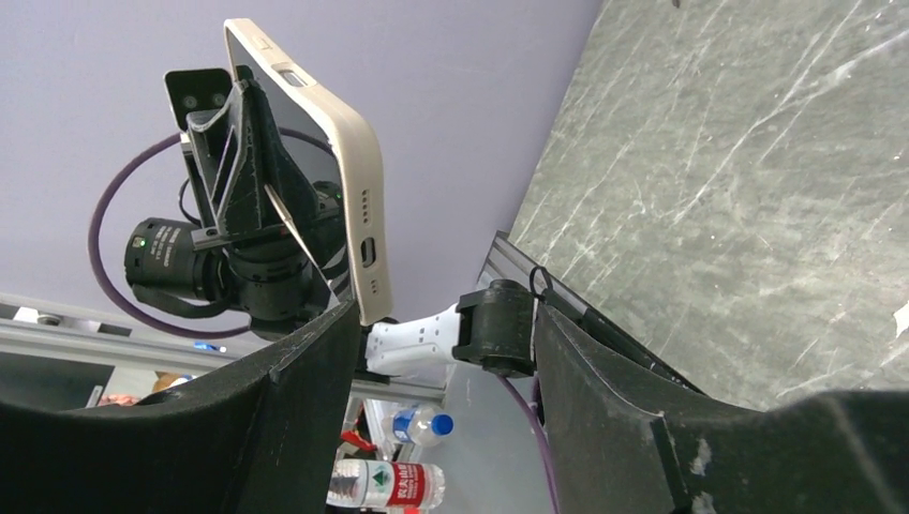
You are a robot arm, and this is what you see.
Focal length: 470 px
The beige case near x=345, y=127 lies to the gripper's left.
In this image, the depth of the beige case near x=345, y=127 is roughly 12.3 cm.
